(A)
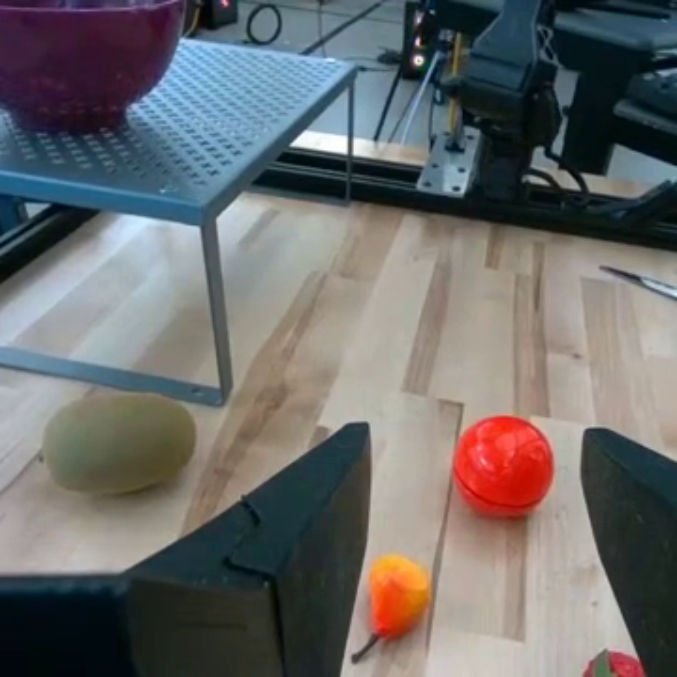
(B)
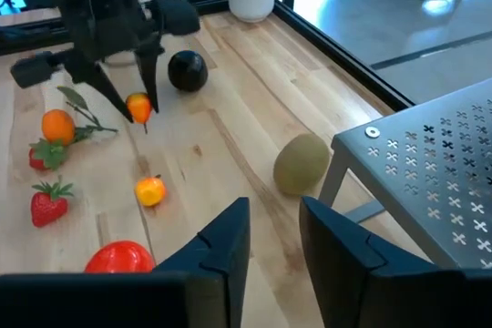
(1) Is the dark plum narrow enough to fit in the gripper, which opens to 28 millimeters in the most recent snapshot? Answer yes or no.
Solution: no
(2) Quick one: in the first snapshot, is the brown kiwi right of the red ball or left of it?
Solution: left
